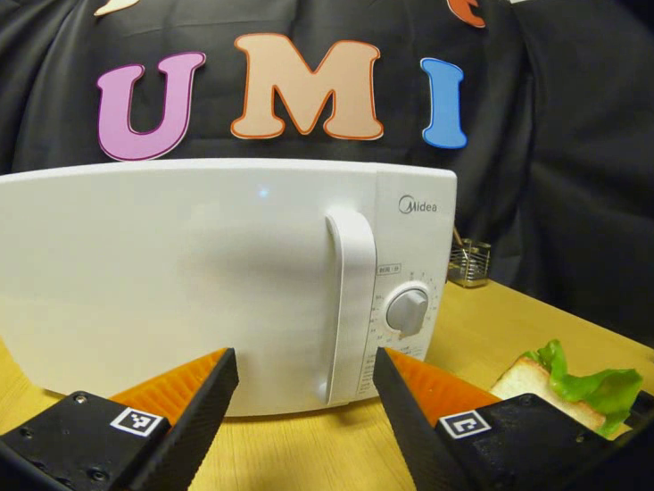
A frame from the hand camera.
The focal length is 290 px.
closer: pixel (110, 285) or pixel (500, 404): pixel (500, 404)
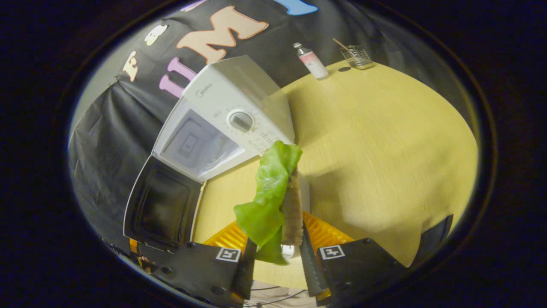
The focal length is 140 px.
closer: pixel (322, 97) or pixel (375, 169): pixel (375, 169)
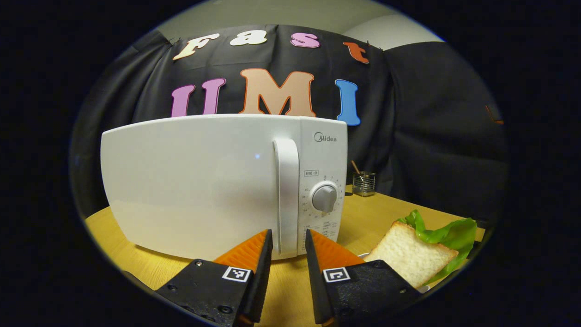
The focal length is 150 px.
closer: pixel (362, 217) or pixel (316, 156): pixel (316, 156)
